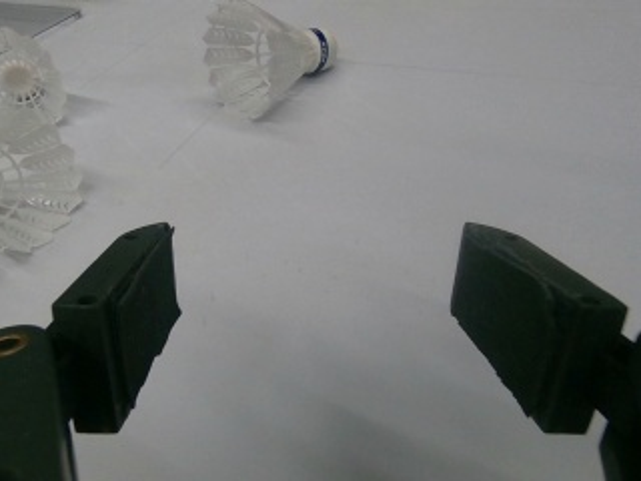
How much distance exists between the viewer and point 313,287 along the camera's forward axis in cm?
16.4

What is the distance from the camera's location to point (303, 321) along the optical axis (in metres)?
0.154

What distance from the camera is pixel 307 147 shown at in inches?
8.91

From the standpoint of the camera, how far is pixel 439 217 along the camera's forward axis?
0.187 meters

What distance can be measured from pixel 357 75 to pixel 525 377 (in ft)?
0.773

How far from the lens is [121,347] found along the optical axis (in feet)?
0.225

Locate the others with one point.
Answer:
(7, 71)

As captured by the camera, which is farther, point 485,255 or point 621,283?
point 621,283

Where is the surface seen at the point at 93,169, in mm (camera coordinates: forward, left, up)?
(226, 124, 39)

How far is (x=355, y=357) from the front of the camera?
0.144 m

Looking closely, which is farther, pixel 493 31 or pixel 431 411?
pixel 493 31

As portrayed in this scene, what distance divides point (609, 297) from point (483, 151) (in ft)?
0.512

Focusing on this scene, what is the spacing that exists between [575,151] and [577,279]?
0.162 meters

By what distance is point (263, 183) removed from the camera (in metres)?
0.209

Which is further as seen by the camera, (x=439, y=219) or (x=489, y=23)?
(x=489, y=23)

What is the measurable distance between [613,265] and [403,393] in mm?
94

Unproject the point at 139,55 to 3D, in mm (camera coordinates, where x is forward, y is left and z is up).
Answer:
(325, 141, 144)

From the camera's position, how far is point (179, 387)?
0.453 feet
